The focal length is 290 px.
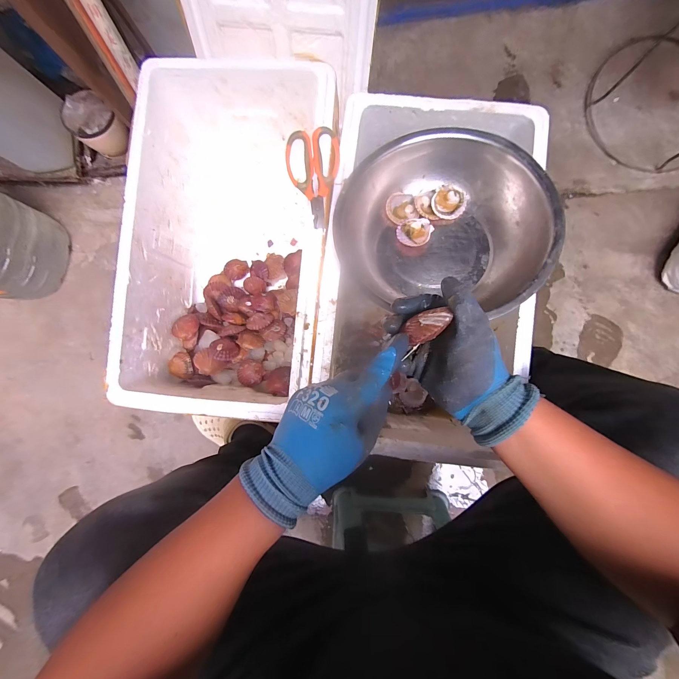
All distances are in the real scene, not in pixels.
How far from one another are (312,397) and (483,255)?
50.0 cm

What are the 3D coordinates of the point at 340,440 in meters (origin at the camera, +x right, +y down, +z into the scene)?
(0.001, 0.088, 0.255)

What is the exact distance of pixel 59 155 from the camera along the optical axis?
727mm

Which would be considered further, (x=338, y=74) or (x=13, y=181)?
(x=13, y=181)

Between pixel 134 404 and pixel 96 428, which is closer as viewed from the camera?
pixel 134 404

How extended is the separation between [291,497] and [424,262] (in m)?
0.497

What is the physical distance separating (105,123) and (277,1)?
50.2 cm

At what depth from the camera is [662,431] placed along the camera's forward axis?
0.949 feet

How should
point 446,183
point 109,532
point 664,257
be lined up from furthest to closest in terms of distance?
point 664,257 → point 446,183 → point 109,532

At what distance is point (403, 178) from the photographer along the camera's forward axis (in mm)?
594

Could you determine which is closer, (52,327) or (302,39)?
(302,39)

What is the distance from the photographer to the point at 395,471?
77.1 cm

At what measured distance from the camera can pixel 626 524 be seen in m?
0.225

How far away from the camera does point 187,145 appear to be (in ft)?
2.214

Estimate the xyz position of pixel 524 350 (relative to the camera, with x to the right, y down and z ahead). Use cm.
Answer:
(32.9, 1.9, 52.0)

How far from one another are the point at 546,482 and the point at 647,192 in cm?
100.7

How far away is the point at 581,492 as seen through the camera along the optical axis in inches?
9.42

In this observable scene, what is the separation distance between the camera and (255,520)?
9.43 inches

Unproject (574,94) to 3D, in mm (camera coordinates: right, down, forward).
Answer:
(648, -675, 808)

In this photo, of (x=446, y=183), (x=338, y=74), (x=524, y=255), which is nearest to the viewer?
(x=524, y=255)

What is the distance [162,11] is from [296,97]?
48.0 cm

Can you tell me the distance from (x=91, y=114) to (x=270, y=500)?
3.222 feet

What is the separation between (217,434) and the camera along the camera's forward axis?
2.415ft
